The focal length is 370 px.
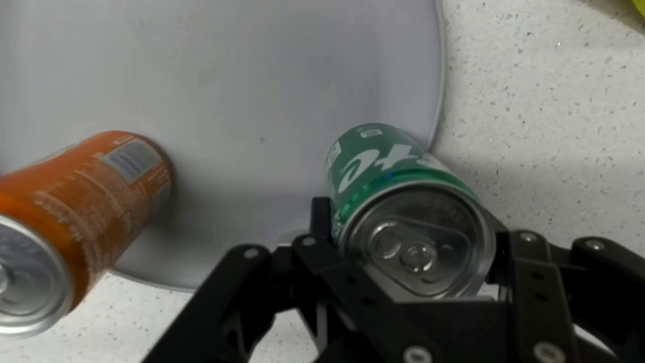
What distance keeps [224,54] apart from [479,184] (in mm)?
177

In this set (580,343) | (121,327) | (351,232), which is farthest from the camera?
(121,327)

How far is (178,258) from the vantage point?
0.239 metres

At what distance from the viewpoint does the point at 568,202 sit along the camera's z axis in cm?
25.2

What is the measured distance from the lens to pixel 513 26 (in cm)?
21.0

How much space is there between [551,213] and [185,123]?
0.807 ft

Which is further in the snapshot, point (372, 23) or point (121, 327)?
point (121, 327)

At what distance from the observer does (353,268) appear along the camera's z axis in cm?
10.2

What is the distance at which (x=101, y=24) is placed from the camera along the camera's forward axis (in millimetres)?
194

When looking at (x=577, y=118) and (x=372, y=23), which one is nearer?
(x=372, y=23)

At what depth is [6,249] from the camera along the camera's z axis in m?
0.125

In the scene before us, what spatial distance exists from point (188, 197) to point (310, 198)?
0.076 metres

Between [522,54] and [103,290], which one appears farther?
[103,290]

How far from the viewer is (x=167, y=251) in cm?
23.7

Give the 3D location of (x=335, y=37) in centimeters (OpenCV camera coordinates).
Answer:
(0.6, -8.0, 20.5)

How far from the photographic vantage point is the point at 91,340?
0.867 feet

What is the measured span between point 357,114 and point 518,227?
0.139m

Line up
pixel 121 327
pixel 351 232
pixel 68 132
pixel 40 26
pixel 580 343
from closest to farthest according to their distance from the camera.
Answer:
pixel 580 343
pixel 351 232
pixel 40 26
pixel 68 132
pixel 121 327

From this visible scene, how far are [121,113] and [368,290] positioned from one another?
18.5 cm

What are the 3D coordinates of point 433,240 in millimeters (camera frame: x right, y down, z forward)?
(38, 21, 129)

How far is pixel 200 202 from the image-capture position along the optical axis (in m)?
0.233

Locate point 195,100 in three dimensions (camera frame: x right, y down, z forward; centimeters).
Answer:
(-7.4, -4.6, 21.1)

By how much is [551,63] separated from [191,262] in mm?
253
